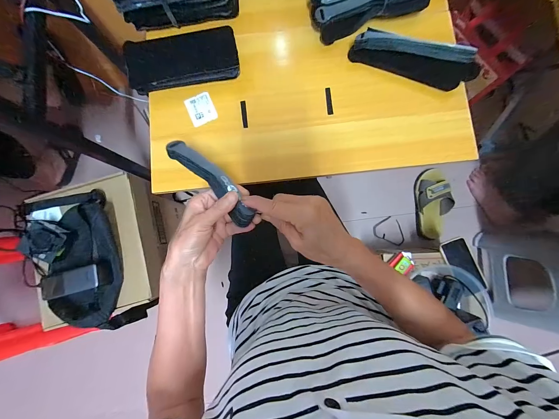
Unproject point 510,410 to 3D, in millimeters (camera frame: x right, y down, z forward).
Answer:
(173, 150, 176)

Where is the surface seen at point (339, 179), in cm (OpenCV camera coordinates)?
(23.7, -11.9, 92.1)

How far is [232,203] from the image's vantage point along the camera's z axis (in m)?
0.277

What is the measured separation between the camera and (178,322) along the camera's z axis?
0.931 ft

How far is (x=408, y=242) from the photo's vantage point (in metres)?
0.884

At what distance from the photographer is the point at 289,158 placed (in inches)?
17.59

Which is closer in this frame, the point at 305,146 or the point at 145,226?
the point at 305,146

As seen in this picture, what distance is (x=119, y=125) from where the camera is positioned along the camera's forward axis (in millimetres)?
1005

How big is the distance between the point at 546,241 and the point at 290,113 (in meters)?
0.815

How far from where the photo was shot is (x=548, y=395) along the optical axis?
0.191 meters

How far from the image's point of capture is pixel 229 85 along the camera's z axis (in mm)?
451

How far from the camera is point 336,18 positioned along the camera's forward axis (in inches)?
16.56

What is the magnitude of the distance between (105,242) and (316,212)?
547 millimetres

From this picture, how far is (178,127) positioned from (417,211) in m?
0.841

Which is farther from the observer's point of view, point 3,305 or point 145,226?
point 3,305

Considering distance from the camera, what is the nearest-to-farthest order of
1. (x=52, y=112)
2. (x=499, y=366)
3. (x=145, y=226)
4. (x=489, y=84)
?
(x=499, y=366)
(x=145, y=226)
(x=489, y=84)
(x=52, y=112)

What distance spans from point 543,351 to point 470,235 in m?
0.393

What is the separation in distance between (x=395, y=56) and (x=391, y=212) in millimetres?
537

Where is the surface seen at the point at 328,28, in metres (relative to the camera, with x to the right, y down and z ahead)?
(0.090, -0.333, 0.432)

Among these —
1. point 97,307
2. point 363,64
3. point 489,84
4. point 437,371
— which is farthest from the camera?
point 489,84

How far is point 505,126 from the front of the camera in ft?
2.504

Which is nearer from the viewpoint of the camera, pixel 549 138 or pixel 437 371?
pixel 437 371

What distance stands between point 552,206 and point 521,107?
0.994ft
